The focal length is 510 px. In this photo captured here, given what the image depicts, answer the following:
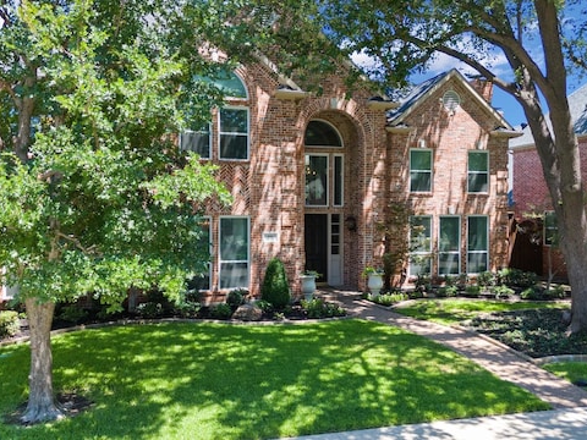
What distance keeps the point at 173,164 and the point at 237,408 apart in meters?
3.61

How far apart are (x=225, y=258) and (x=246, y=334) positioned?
384 cm

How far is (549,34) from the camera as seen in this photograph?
10.6m

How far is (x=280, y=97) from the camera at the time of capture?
1505 cm

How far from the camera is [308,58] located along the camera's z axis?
1154cm

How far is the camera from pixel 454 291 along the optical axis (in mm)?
17139

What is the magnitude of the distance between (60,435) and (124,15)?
5876 mm

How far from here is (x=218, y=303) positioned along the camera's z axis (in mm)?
14284

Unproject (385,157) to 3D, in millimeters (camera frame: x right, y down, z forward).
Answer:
(3187, -2171, 17697)

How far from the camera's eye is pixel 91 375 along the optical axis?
28.1ft

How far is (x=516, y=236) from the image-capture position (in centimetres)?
2125

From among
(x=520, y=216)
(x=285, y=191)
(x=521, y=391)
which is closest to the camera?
(x=521, y=391)

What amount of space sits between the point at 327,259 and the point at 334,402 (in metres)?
11.0

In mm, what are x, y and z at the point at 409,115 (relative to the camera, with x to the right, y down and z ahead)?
(4068, -3678, 18046)

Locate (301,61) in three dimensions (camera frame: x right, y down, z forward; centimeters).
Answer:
(17, -338, 1098)

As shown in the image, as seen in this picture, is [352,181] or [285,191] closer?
[285,191]

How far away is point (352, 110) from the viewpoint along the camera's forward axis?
16.8m

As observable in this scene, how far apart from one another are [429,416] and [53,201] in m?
5.71

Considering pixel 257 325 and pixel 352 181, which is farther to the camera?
pixel 352 181

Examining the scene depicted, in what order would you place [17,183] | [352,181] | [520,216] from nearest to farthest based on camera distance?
[17,183]
[352,181]
[520,216]

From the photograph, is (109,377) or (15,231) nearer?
(15,231)

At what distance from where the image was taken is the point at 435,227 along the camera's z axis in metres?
18.5

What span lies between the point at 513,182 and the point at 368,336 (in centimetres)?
1710
